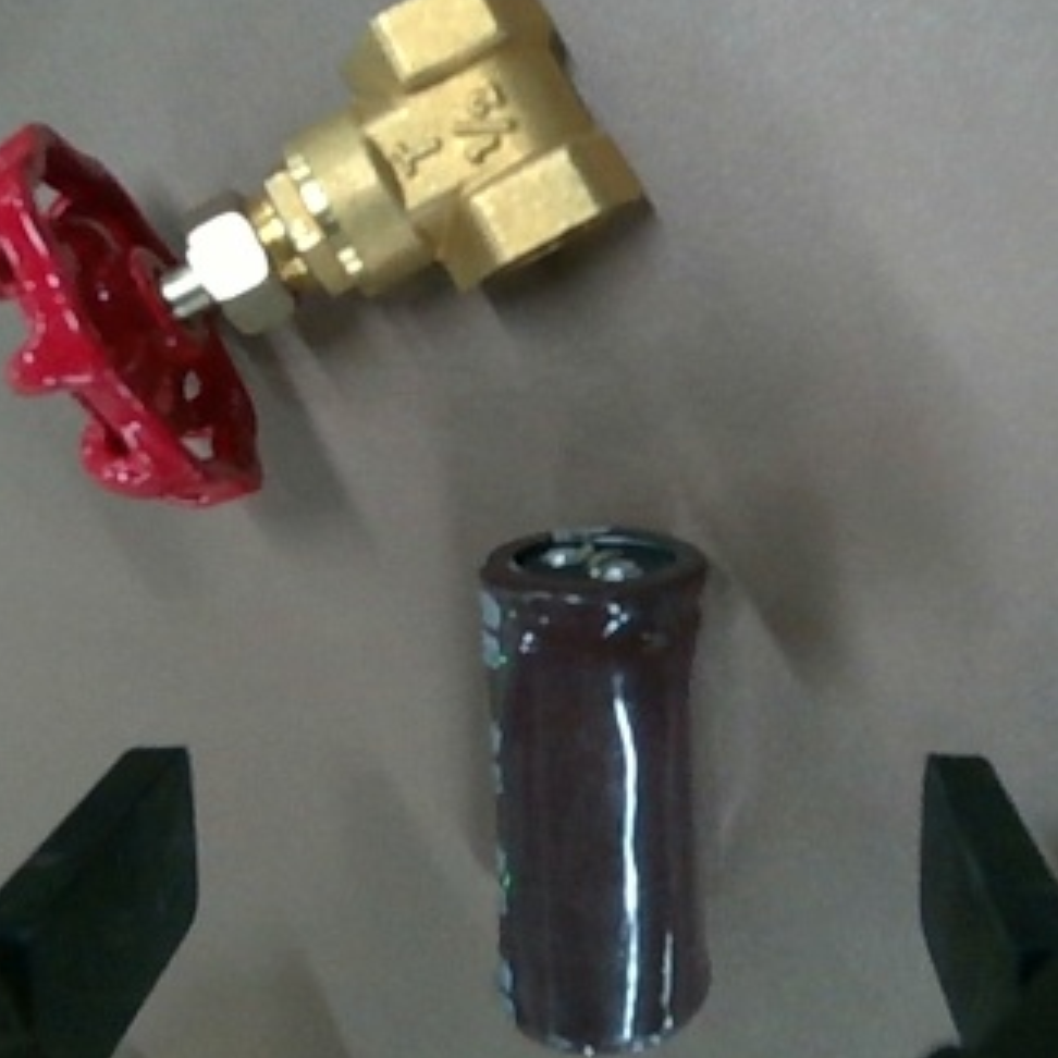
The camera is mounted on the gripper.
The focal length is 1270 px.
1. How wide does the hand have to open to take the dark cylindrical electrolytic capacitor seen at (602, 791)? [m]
0.026 m
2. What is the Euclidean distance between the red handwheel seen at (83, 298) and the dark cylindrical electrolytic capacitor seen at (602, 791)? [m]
0.086 m
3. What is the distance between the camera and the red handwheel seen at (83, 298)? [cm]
14.5 cm
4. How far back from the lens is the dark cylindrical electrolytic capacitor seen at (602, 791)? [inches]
6.2 in
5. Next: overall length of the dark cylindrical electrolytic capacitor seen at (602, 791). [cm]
6.6 cm
